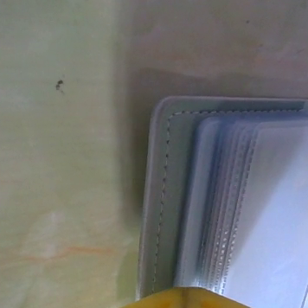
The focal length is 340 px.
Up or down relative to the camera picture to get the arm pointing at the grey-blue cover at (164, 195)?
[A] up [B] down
A
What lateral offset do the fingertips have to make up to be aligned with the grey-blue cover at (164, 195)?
0.5 centimeters to the left
